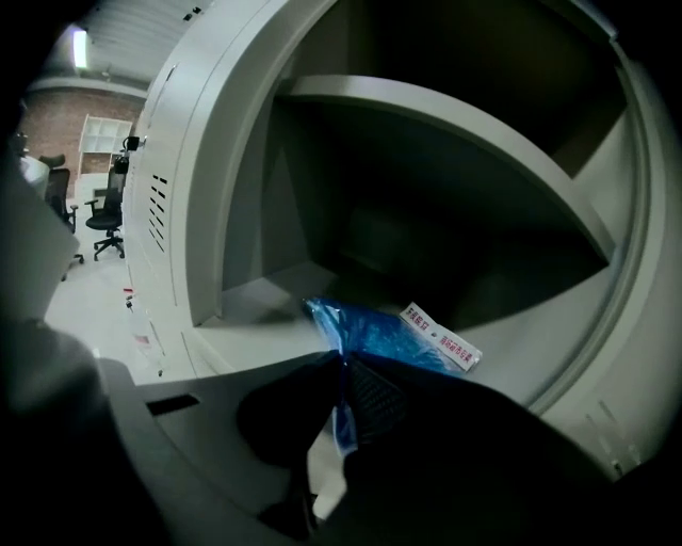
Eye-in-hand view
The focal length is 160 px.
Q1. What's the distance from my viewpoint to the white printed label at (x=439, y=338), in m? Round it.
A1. 0.19 m

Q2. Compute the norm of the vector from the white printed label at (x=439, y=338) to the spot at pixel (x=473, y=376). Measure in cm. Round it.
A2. 7 cm

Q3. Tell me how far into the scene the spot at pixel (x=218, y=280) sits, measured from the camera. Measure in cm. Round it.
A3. 10 cm

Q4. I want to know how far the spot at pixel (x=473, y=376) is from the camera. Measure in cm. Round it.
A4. 15 cm

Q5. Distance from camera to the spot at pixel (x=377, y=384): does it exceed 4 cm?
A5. Yes

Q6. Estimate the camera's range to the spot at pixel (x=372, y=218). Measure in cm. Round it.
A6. 42 cm

